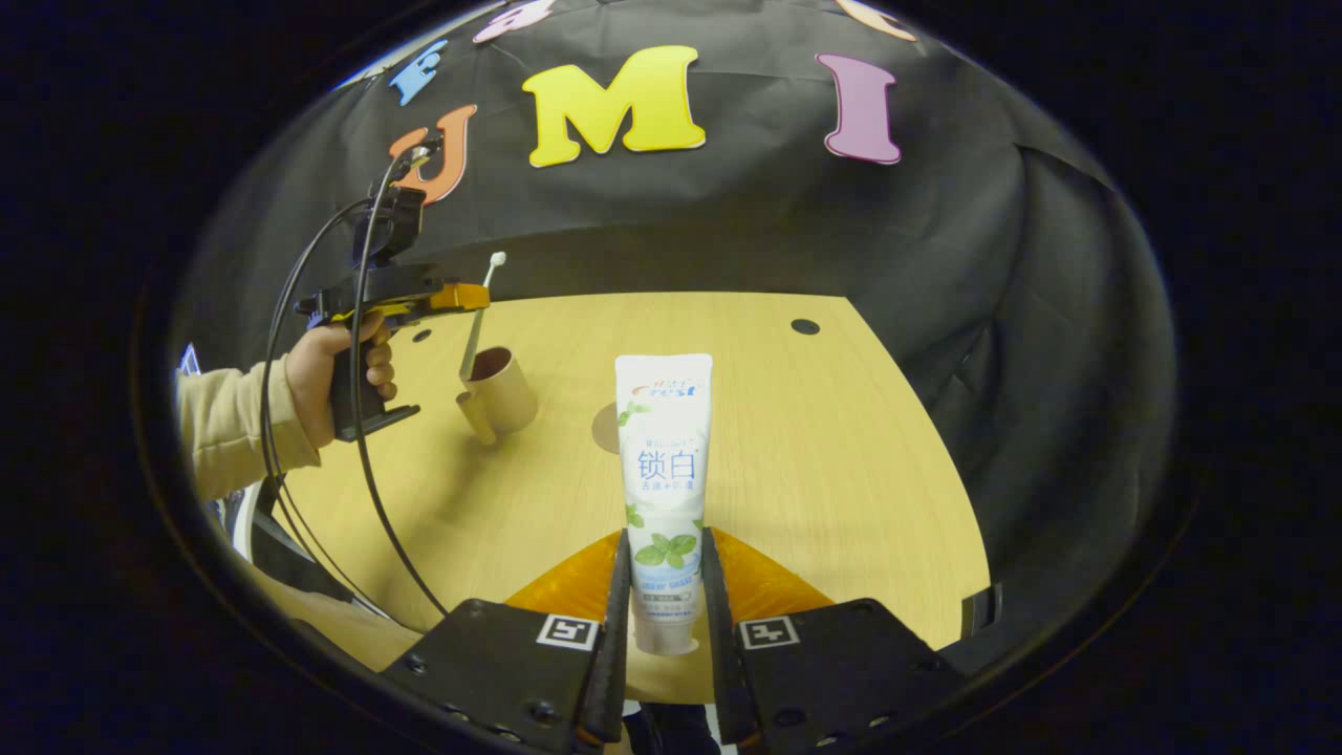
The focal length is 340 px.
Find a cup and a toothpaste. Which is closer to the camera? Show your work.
Cup: pixel (500, 389), depth ≈ 37.4 cm
Toothpaste: pixel (664, 407), depth ≈ 11.5 cm
Comparison: 11.5 < 37.4
Closer to the camera: toothpaste
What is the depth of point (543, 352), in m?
0.53
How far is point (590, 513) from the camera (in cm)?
31.7
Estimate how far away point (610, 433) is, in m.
0.40
